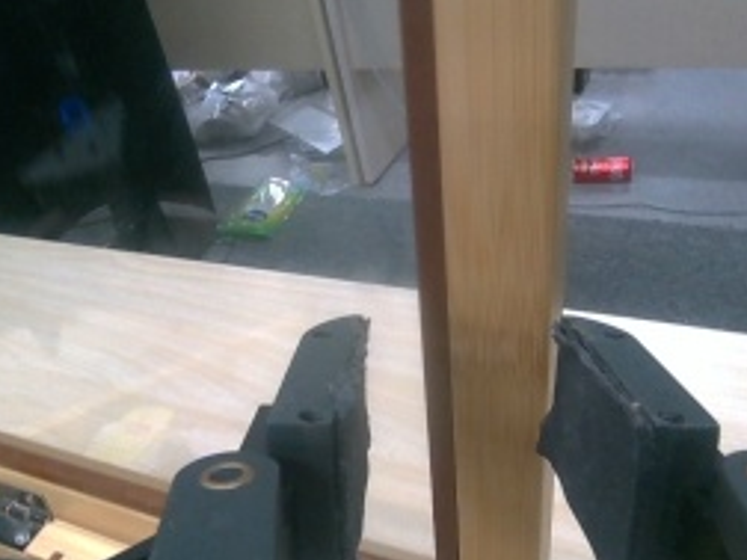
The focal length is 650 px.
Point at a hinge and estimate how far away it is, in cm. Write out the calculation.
Position in the image: (7, 517)
Opposite edges: (0, 539), (18, 489)
Size in pixels = sqrt((18 - 0)**2 + (539 - 489)**2) = 53 px
True size ~ 1.7 cm
Depth = focal length * true size / size in pixels = 650 * 1.7 / 53 = 20.8 cm
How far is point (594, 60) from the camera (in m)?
1.408
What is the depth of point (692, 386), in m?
0.309
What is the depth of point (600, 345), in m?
0.092
